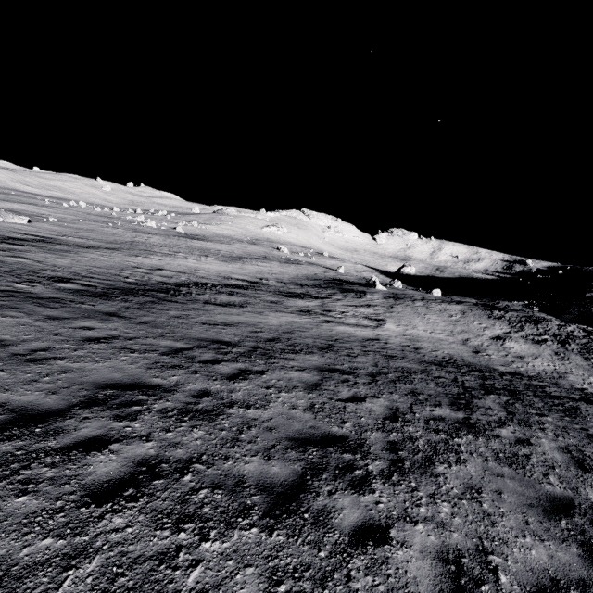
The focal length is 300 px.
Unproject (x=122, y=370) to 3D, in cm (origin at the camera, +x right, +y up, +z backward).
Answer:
(-402, -171, -687)

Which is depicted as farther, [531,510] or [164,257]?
[164,257]

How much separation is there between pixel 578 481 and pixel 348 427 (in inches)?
186

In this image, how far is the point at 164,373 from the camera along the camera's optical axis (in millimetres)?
7105

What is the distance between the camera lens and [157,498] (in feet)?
12.1

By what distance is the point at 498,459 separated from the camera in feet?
20.7

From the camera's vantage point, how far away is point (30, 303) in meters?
10.2

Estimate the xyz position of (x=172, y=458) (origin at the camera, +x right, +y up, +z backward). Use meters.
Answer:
(-1.84, -2.41, -4.42)

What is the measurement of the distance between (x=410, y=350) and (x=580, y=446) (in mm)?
7524

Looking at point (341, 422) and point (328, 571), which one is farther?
point (341, 422)

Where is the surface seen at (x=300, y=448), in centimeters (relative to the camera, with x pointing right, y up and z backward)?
(7, -271, -527)

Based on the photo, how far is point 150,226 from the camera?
63.9 metres

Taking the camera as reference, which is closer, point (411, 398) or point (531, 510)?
point (531, 510)

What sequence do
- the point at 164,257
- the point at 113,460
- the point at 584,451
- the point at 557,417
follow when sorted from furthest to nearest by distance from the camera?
the point at 164,257 → the point at 557,417 → the point at 584,451 → the point at 113,460

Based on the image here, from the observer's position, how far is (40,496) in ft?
11.2

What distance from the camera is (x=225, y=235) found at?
77312 millimetres

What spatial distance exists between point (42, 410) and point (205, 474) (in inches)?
120

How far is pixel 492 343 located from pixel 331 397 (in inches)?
657

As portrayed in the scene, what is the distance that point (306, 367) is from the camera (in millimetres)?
9547

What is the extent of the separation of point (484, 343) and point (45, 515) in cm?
2183

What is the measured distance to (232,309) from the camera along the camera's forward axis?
51.6 feet

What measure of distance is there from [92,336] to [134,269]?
14834 mm

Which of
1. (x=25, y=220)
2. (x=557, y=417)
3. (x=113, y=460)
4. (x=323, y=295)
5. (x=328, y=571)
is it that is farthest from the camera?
(x=25, y=220)
